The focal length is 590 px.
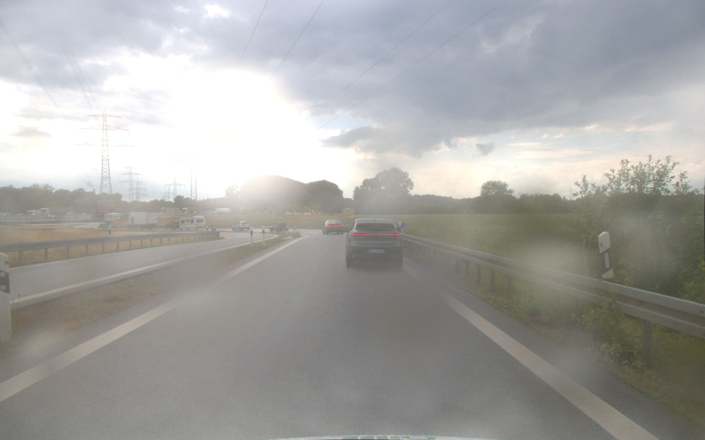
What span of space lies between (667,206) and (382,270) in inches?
304

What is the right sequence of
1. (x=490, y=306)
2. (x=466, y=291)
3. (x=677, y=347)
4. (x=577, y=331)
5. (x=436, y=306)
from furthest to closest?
1. (x=466, y=291)
2. (x=490, y=306)
3. (x=436, y=306)
4. (x=577, y=331)
5. (x=677, y=347)

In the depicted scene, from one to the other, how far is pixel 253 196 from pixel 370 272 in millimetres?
16519

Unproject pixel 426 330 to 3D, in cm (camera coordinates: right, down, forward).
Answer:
(93, 147, 802)

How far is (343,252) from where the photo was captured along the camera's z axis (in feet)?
56.8

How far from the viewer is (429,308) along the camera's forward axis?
1012 cm

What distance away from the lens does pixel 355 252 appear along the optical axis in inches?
682

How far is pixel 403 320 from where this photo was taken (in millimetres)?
8963

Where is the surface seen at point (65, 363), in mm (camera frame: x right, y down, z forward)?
(-3019, 1449, 6114)

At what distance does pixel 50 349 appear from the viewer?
717 centimetres

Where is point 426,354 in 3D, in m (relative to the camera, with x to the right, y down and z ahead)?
(0.77, 1.48, 6.67)

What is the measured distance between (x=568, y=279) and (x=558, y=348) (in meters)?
0.83

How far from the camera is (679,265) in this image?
12.0m

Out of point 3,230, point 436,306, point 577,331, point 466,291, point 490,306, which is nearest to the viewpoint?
point 3,230

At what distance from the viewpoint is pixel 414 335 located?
7790mm

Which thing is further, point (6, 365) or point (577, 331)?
point (577, 331)

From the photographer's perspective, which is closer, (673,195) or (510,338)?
(510,338)

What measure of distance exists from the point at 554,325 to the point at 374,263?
910cm

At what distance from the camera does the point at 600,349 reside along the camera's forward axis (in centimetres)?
715

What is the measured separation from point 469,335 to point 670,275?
7263mm

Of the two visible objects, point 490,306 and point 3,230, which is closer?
point 3,230

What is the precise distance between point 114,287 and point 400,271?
25.6 ft

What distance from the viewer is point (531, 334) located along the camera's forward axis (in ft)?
25.7
